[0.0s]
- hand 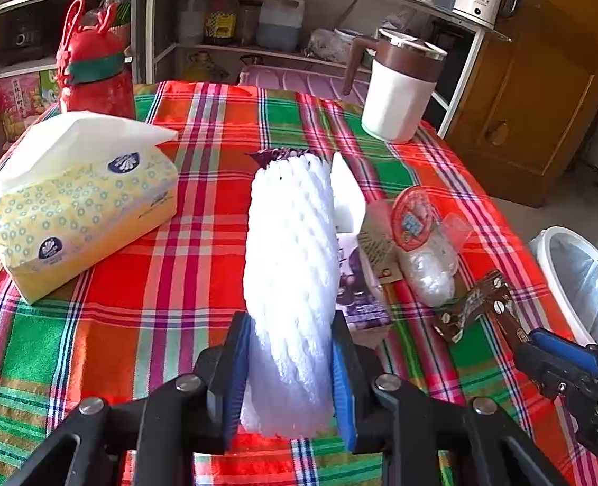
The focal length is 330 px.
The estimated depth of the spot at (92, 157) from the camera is 17.7 cm.
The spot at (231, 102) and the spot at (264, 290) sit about 33.7 cm from each other.
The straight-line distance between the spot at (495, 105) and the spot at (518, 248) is 109.0 cm.
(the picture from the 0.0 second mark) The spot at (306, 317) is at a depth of 10.1 cm.
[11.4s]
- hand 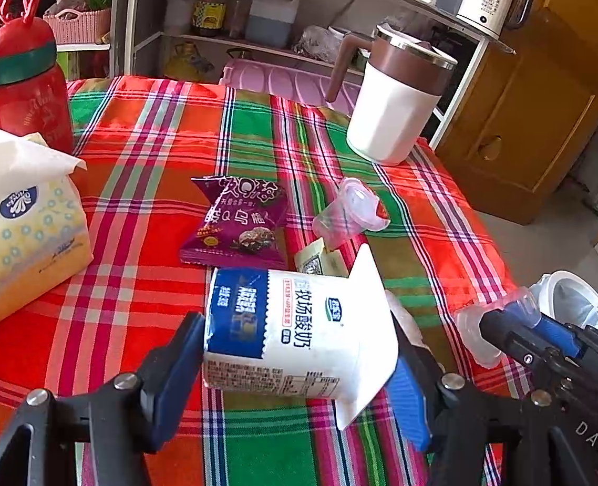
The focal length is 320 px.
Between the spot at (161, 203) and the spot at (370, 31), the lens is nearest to the spot at (161, 203).
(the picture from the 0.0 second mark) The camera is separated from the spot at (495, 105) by 105.1 cm.
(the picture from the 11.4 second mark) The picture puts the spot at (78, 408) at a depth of 6.3 cm.
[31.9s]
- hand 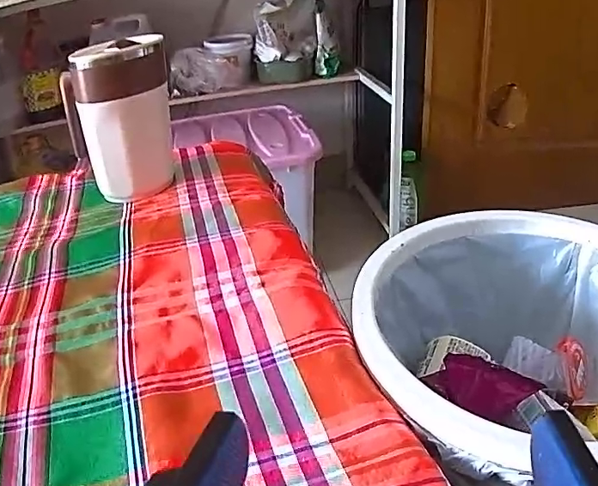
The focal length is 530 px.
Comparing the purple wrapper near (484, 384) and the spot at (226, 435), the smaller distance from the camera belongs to the spot at (226, 435).
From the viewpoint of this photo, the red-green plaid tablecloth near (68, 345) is 29.3 cm away.
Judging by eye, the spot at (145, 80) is 41.4 cm from the camera.
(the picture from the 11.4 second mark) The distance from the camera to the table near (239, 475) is 11.8 cm.
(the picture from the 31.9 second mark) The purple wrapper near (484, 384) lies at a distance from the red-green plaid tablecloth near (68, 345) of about 24.3 cm.
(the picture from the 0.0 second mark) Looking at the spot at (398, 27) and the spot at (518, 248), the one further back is the spot at (398, 27).
